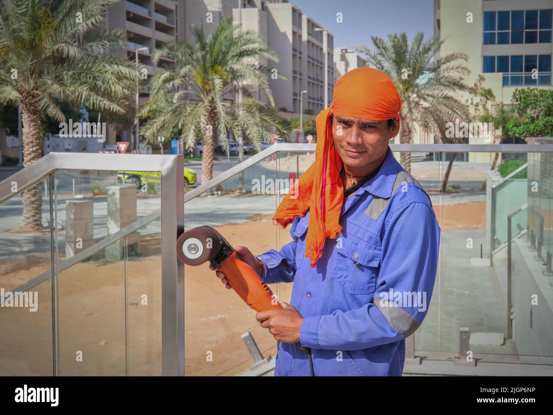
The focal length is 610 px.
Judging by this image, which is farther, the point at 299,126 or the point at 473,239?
the point at 299,126

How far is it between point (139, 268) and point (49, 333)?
45 centimetres

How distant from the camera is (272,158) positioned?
383 centimetres

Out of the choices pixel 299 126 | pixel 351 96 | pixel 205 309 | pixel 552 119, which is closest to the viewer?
pixel 351 96

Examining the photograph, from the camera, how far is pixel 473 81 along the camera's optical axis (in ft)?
133

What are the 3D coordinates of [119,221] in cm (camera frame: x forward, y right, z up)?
(285, -73, -7)

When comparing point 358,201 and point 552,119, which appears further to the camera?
point 552,119

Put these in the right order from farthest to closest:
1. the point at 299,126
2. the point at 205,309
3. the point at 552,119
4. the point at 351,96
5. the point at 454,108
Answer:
the point at 299,126
the point at 552,119
the point at 454,108
the point at 205,309
the point at 351,96

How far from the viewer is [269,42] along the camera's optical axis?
7637cm

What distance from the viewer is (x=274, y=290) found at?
4.14 m

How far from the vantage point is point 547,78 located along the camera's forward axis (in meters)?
39.3

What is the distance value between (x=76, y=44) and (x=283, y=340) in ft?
42.5

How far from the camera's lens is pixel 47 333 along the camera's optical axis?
7.19ft

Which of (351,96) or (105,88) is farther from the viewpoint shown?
(105,88)

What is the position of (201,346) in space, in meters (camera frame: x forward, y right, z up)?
(5.02, -0.62, -1.14)

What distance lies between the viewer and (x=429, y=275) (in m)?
1.46

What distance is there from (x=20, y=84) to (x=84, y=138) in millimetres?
24980

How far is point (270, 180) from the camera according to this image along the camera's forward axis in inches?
156

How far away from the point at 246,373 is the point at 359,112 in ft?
9.02

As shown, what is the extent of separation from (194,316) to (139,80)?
10.2 m

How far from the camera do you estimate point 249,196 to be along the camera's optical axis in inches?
191

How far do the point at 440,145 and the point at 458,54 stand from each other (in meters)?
19.2

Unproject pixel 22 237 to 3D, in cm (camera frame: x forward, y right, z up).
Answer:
(253, -105, -12)
